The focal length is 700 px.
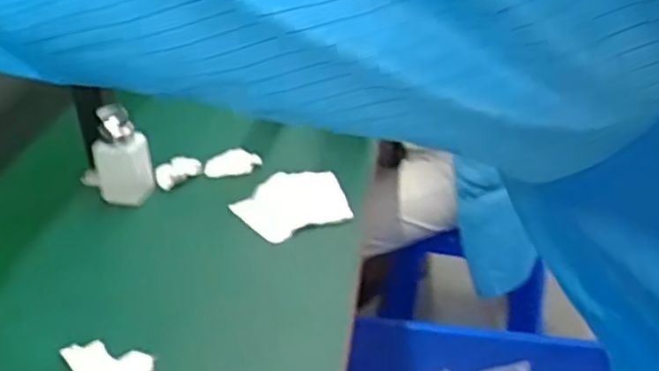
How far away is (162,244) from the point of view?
0.834m

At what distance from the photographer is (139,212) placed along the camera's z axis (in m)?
0.893

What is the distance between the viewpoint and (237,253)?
80.9 cm

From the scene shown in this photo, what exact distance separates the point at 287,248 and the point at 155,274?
153 mm

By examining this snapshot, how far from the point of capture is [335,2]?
0.170 meters

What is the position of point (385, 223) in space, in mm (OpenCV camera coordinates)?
(100, 69, 1275)

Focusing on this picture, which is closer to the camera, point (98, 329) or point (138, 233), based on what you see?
point (98, 329)

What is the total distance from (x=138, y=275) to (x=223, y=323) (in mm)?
141

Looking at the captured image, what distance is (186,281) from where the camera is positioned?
767 millimetres

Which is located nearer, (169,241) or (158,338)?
(158,338)

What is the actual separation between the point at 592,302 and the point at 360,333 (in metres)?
1.093

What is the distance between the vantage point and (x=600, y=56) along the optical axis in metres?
0.162

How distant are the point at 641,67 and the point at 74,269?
2.421ft

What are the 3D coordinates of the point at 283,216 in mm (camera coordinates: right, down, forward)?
(-57, 38, 856)

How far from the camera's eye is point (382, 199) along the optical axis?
4.103ft

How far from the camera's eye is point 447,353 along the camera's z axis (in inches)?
48.57

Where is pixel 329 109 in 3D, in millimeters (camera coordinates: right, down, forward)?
(0, -22, 209)

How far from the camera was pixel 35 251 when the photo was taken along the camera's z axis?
812mm

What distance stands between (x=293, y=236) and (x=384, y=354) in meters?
0.589

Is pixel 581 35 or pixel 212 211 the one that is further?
pixel 212 211

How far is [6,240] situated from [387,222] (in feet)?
2.187

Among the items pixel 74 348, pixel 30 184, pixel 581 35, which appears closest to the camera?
pixel 581 35

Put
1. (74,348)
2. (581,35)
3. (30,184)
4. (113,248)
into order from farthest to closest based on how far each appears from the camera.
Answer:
(30,184) > (113,248) > (74,348) > (581,35)
